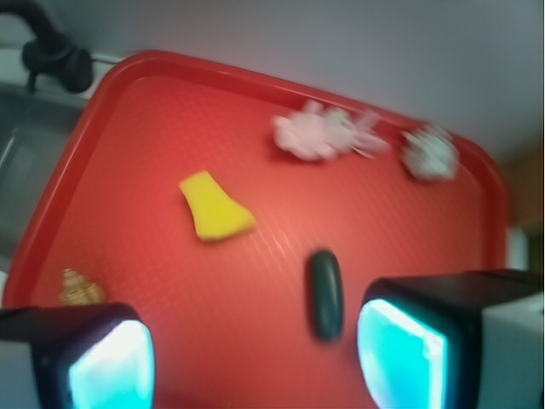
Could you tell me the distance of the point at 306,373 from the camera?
0.22 m

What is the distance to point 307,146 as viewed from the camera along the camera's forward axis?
246 millimetres

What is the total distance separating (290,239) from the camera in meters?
0.24

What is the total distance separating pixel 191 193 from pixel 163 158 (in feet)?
0.17

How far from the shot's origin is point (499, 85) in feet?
0.69

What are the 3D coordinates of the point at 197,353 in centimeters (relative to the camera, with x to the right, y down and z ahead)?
(-4.8, 11.2, 21.4)

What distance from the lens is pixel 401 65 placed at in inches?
8.87

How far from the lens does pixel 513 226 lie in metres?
0.25

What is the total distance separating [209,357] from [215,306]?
3.9 centimetres

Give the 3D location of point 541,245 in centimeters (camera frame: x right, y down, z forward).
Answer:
(27.9, 3.7, 24.7)

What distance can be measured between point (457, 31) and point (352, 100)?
99mm

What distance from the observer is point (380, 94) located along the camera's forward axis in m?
0.25

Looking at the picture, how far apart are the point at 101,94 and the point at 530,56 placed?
357 mm

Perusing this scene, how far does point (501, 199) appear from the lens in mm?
251

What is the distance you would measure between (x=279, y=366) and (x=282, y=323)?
33 mm

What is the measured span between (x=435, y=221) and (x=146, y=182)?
264 millimetres

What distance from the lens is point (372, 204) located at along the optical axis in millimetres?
253

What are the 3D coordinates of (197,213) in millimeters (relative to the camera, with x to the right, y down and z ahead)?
(-48, 4, 219)
